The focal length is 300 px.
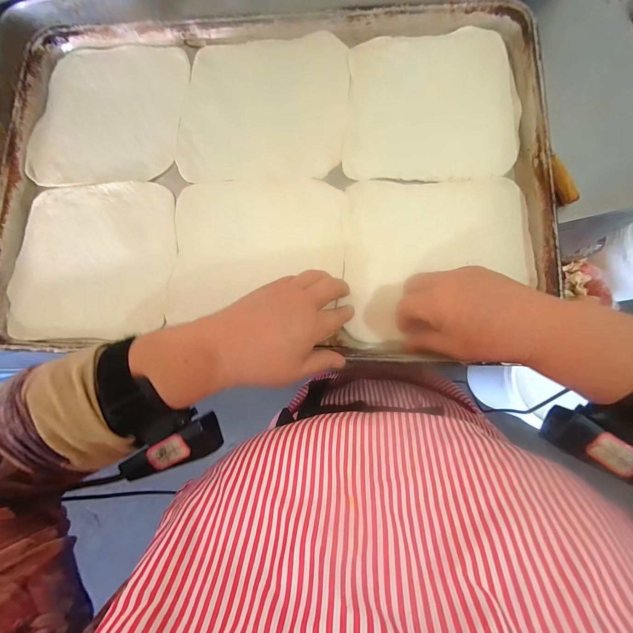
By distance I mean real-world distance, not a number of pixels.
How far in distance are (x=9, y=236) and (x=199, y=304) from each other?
246mm

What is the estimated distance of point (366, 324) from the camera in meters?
0.32

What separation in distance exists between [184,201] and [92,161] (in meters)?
0.14

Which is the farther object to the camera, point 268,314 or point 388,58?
point 388,58

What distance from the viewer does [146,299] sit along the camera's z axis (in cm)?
33.9

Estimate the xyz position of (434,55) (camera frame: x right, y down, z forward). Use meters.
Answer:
(0.138, -0.306, 0.355)

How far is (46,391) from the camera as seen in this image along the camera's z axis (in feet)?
0.63

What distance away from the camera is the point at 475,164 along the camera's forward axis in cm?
32.8

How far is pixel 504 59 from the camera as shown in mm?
347

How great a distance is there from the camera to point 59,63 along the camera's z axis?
40.1cm

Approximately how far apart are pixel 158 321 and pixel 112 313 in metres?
0.06

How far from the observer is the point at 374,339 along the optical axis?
12.41 inches

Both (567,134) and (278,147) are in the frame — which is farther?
(567,134)

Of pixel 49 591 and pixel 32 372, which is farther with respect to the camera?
pixel 32 372

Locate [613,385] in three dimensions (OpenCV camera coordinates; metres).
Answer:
(0.188, 0.043, 0.191)

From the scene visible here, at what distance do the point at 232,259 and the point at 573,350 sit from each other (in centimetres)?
31.2

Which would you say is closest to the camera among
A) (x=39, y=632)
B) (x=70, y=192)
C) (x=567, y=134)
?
(x=39, y=632)

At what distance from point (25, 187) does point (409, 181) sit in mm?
462

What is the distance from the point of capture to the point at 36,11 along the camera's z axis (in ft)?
1.68

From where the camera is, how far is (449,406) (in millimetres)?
347

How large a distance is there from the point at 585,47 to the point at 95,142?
83.8 cm

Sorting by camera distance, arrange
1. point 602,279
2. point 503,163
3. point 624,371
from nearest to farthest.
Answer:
1. point 624,371
2. point 503,163
3. point 602,279

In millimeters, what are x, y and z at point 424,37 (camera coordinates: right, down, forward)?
(130, -334, 363)
